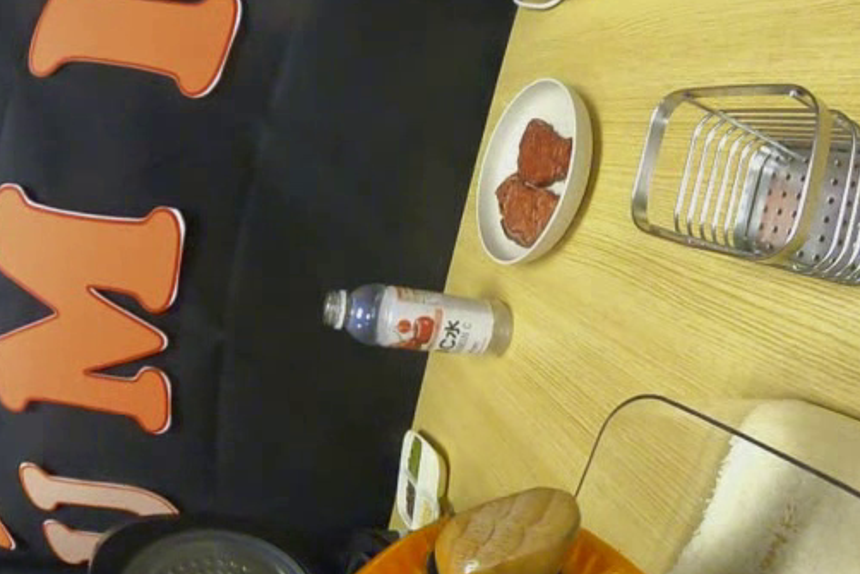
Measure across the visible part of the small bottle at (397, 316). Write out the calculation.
Actual size ≈ 19.3 cm
Edge pixels: (324, 309), (510, 329)
Apparent size = sqrt((510 - 324)^2 + (329 - 309)^2) = 187 px
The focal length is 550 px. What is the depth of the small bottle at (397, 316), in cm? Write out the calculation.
Depth = focal length * actual size / apparent size = 550 * 19.3 / 187 = 56.8 cm
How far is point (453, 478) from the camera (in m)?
0.679
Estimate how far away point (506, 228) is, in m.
0.603
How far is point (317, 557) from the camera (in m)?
0.441
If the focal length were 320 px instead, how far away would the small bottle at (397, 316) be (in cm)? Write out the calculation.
Depth = focal length * actual size / apparent size = 320 * 19.3 / 187 = 33.0 cm
